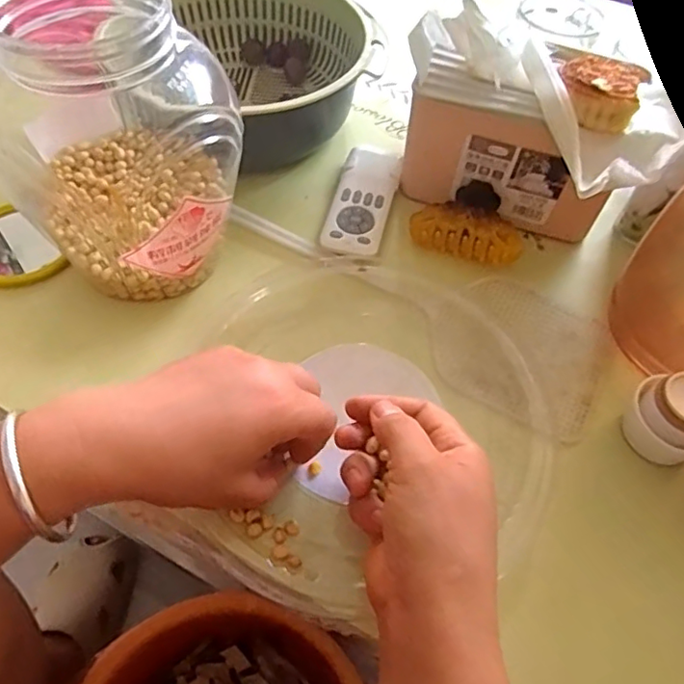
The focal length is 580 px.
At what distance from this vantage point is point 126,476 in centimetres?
25.6

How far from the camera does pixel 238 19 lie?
0.584 metres

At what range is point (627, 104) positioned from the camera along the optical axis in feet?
1.211

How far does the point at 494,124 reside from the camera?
0.413m

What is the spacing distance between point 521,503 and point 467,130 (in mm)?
265

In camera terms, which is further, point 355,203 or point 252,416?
point 355,203

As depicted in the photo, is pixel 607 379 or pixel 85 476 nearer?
pixel 85 476

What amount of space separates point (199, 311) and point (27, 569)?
0.556 metres

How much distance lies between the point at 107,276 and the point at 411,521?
0.264 metres

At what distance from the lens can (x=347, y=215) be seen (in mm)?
461

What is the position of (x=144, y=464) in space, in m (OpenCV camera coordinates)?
(-0.088, 0.055, 0.257)

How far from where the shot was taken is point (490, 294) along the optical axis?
0.435 meters

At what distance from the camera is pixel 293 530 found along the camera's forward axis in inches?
12.87

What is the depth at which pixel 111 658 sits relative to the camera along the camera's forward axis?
49.3 cm

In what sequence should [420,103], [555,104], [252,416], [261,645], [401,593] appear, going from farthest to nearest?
[261,645], [420,103], [555,104], [252,416], [401,593]

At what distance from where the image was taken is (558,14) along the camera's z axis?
0.547 metres

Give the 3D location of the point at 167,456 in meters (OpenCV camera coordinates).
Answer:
(-0.079, 0.051, 0.260)

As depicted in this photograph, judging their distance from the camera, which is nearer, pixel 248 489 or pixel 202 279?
pixel 248 489

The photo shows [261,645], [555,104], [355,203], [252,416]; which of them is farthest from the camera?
[261,645]

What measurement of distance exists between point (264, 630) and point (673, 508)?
0.368 meters

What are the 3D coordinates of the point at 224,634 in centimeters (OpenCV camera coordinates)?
(-10.9, 27.2, 53.8)

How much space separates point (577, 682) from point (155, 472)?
0.772 feet

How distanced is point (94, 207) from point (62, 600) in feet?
1.821
